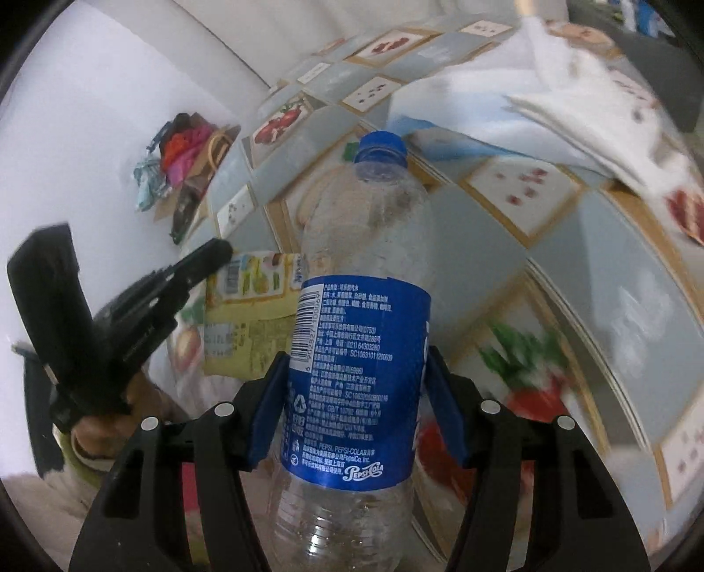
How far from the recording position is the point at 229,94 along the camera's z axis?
855mm

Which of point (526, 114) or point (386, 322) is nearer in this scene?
point (386, 322)

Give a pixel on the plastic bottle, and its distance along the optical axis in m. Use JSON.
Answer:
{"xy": [359, 352], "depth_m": 0.092}

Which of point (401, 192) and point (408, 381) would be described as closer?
point (408, 381)

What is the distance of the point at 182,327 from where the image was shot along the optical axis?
0.943 ft

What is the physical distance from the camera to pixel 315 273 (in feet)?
0.356

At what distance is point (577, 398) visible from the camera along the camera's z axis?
10.0 centimetres

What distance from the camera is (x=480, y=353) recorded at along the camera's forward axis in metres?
0.136

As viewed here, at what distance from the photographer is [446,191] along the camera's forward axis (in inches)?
6.96

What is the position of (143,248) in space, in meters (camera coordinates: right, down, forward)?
(-1.113, -0.213, 1.056)

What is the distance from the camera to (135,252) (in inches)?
40.29

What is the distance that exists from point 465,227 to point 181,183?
125.0 centimetres

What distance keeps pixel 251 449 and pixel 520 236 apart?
0.171 m

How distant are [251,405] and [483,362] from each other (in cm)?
11.7

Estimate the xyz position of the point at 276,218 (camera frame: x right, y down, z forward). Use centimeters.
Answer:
(-8.4, -7.3, 26.0)

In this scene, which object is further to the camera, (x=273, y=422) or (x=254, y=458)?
(x=273, y=422)

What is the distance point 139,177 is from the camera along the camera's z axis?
0.849 m

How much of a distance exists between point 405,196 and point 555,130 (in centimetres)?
15.7
